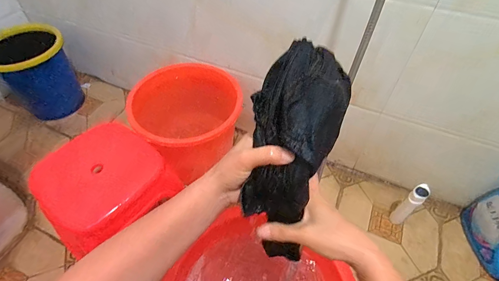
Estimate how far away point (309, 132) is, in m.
0.327
